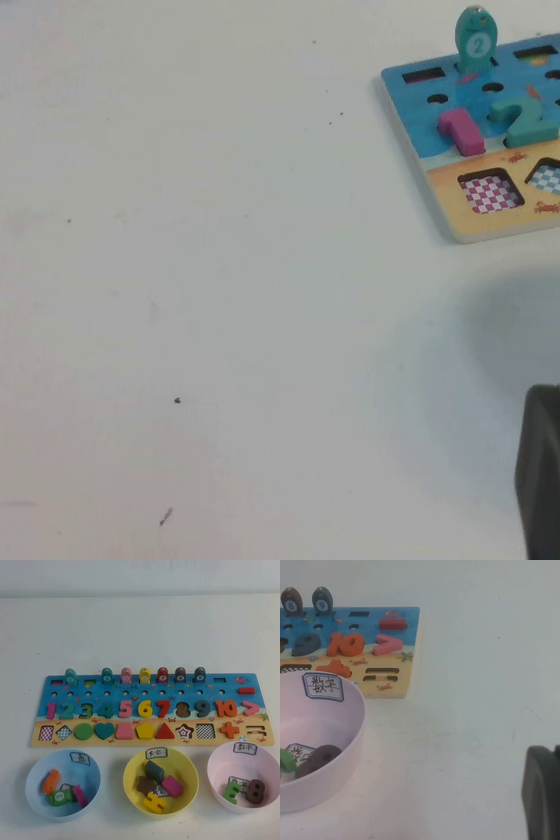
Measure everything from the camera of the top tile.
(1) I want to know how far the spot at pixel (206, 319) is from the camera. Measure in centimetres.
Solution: ~36.0 centimetres.
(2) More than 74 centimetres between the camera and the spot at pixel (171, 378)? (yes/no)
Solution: No.
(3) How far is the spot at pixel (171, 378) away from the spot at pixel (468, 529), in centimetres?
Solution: ~15.0 centimetres.
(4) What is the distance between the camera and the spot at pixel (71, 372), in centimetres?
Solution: ~34.7 centimetres.
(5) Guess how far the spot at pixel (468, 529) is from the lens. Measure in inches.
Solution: ~10.0 inches.
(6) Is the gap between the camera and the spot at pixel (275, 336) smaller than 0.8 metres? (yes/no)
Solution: Yes.
